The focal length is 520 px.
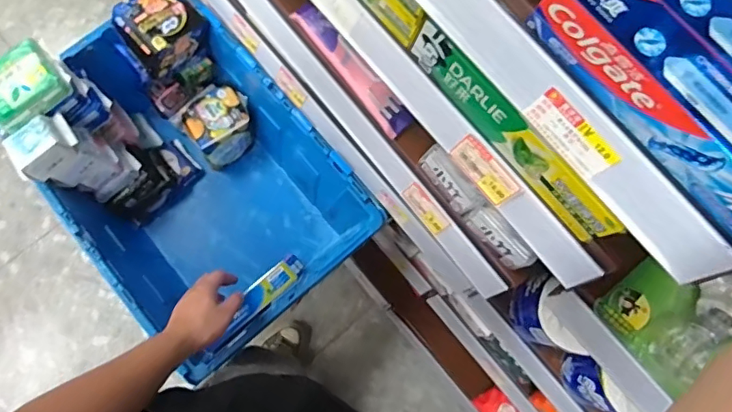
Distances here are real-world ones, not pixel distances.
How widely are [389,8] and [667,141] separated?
26.7cm

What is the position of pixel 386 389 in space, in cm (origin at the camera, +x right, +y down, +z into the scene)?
(5.1, 54.0, 157.0)

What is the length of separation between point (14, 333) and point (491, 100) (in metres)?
1.59

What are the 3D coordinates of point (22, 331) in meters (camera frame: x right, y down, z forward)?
(-1.027, 0.376, 1.453)

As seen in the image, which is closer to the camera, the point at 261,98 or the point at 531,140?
the point at 531,140

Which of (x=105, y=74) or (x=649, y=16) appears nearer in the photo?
(x=649, y=16)

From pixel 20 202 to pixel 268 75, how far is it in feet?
3.74

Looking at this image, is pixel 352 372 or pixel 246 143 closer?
pixel 246 143

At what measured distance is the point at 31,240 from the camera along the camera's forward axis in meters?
1.51

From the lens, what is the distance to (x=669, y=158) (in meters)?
0.34

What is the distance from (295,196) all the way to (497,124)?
72.6 centimetres

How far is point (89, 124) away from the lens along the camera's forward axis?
86.5 centimetres

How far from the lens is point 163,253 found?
3.585 ft

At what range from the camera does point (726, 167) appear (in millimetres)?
310

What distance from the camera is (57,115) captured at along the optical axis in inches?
30.73

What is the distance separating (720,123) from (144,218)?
1.05 metres

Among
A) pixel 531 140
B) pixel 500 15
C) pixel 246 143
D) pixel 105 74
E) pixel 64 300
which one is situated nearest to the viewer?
pixel 500 15

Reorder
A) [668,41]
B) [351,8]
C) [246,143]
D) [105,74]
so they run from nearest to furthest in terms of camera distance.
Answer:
[668,41]
[351,8]
[105,74]
[246,143]

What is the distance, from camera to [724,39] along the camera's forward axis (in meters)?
0.31

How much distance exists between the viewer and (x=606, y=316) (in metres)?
0.56

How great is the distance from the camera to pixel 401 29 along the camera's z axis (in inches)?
19.25

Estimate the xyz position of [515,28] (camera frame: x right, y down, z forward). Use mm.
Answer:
(98, -119, 355)

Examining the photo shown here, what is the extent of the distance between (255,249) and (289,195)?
141mm
